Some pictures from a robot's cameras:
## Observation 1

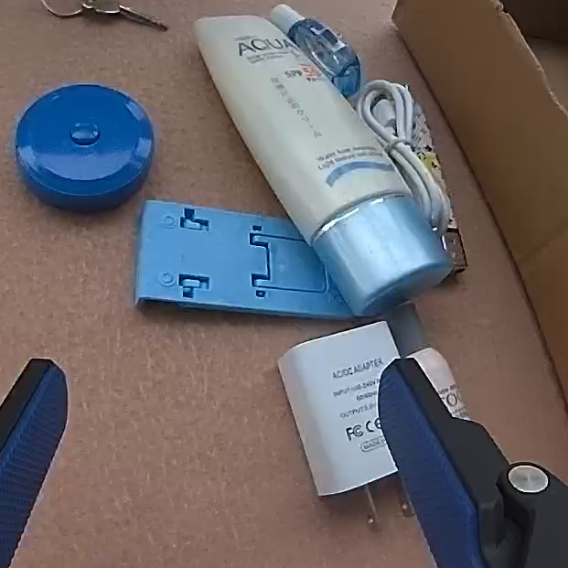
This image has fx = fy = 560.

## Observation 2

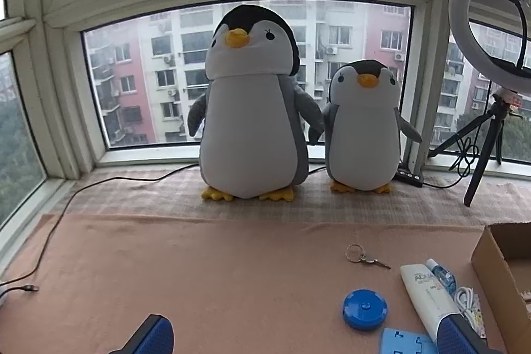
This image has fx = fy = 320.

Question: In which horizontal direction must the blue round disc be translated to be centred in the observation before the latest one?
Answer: right

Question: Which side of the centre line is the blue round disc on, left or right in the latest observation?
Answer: right

